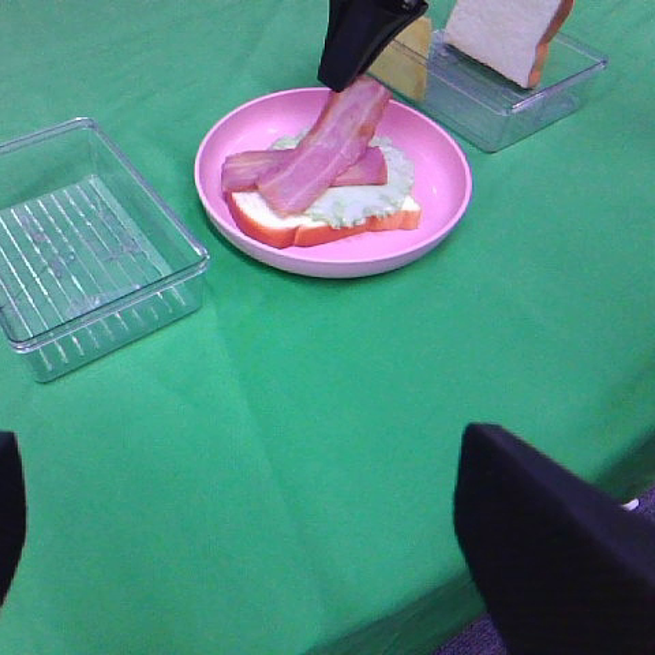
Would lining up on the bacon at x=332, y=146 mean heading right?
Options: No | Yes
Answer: Yes
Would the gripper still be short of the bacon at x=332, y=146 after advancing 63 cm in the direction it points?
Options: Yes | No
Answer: No
